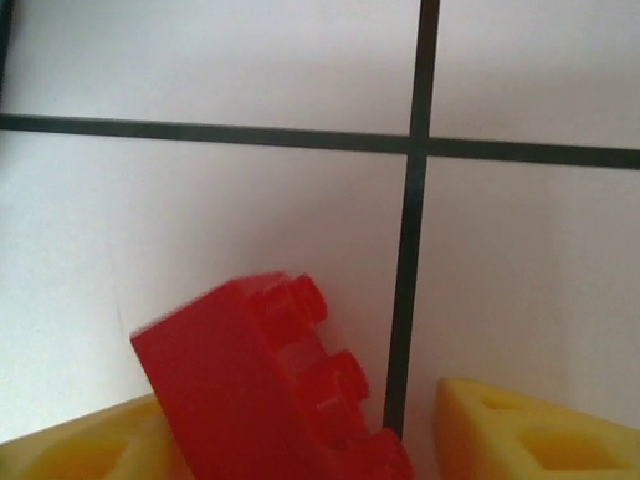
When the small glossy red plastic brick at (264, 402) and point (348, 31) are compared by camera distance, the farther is point (348, 31).
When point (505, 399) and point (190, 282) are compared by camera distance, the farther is point (190, 282).
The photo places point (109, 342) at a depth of 11cm.
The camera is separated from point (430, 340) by 10cm.
